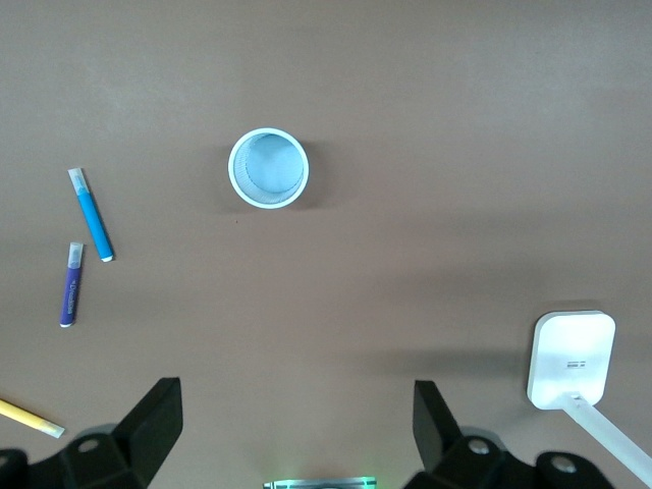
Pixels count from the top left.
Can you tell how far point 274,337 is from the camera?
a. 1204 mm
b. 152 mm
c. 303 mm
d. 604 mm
d. 604 mm
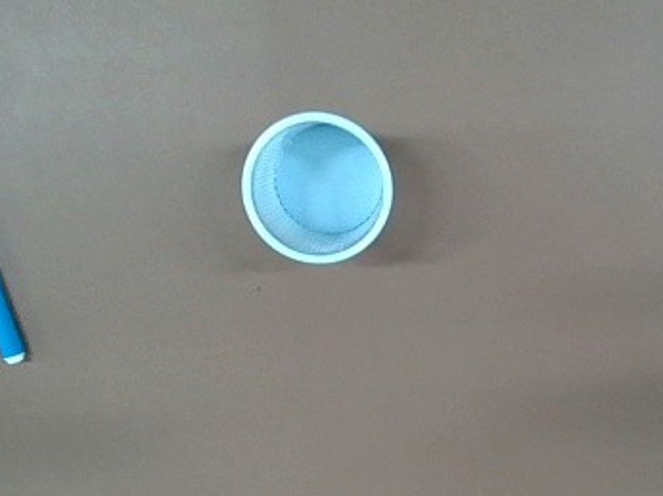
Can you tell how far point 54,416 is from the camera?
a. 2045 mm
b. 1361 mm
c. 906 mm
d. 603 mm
d. 603 mm
